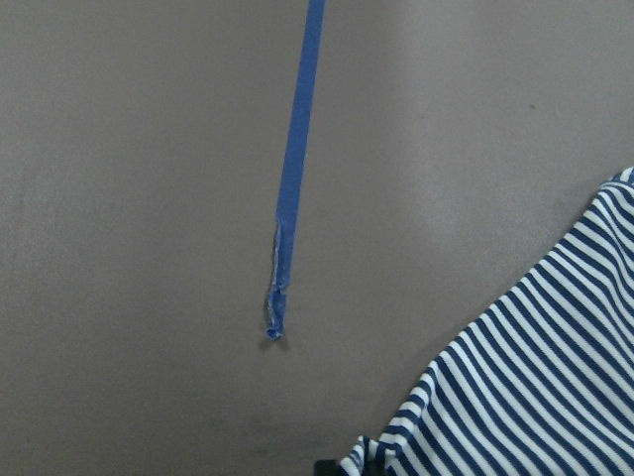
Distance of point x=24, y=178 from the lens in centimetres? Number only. 22.1
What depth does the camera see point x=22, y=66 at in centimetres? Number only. 25.8
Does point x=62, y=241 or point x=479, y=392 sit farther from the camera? point x=62, y=241
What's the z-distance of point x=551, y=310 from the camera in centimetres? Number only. 18.6
